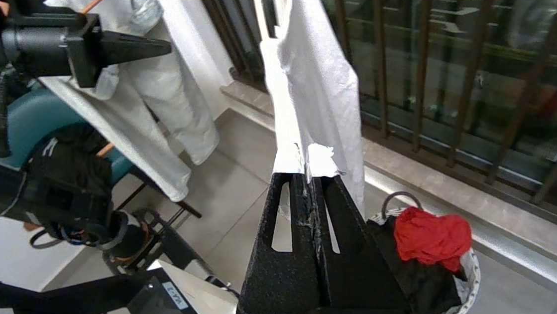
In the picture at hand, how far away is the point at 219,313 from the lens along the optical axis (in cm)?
41.9

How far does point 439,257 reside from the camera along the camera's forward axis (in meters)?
0.913

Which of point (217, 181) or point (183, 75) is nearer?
point (183, 75)

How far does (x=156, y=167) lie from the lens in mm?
1132

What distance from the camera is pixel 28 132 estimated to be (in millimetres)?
1227

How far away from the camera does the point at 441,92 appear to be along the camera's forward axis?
0.929 metres

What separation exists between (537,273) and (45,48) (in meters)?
1.321

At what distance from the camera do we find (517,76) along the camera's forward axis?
0.748m

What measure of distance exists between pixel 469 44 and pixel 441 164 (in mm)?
448

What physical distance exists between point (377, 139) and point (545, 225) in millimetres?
565

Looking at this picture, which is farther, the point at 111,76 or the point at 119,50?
the point at 111,76

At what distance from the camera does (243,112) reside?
6.009 ft

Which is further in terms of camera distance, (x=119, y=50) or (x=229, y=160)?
(x=229, y=160)

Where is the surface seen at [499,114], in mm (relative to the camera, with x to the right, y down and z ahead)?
(574, -110, 852)

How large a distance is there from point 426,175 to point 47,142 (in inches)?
56.96

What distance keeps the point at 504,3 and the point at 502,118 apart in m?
0.313

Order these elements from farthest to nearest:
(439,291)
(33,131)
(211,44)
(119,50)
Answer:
(211,44) → (33,131) → (439,291) → (119,50)

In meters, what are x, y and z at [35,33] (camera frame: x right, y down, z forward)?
(-0.251, -0.127, 0.333)

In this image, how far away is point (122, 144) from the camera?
1019 mm

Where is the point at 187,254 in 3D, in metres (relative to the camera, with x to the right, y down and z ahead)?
(-0.189, 0.202, 0.666)

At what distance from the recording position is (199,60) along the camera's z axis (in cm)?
172.2

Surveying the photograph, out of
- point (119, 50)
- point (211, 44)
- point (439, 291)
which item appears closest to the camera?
point (119, 50)

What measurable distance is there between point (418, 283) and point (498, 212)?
0.338 meters
